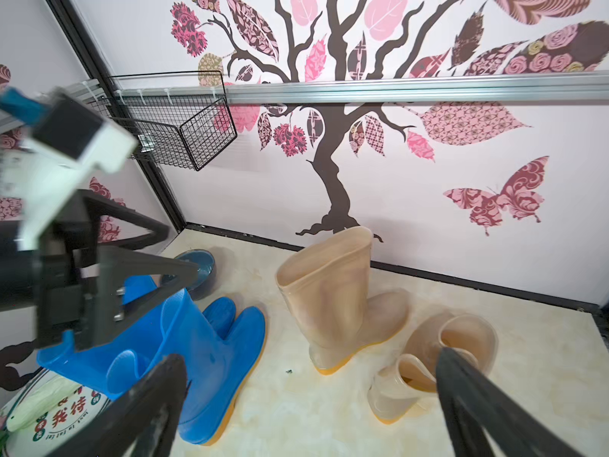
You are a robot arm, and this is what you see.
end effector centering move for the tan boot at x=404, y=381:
Right: 9.7 centimeters, down: 17.2 centimeters.
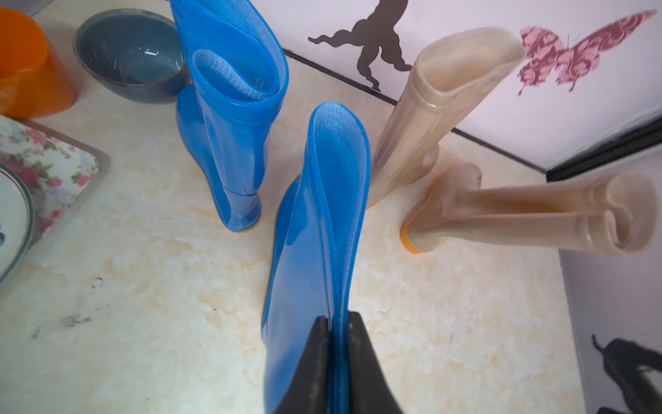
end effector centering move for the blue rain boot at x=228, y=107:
Left: 5.4 centimeters, up: 7.3 centimeters.
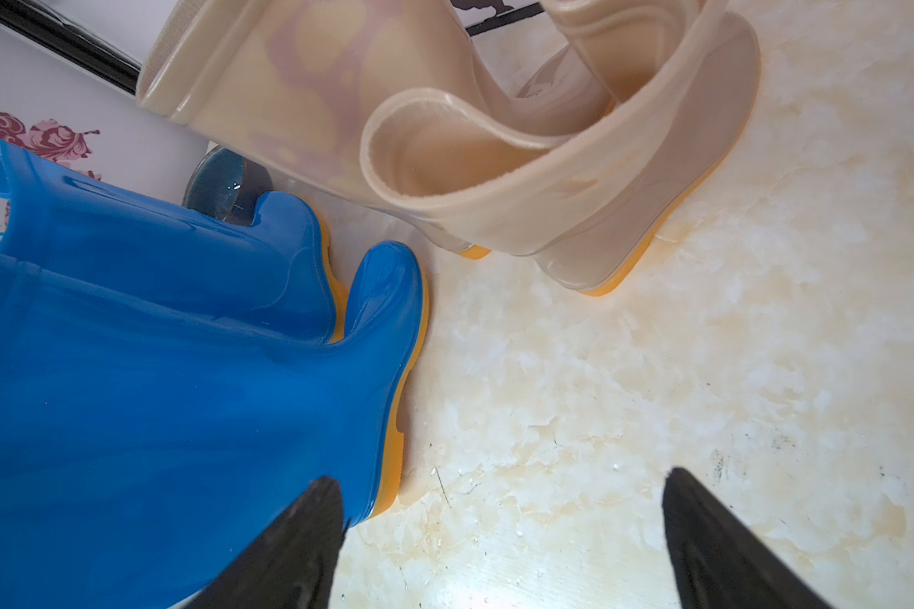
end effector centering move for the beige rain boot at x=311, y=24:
Left: 10.3 centimeters, up: 10.5 centimeters.
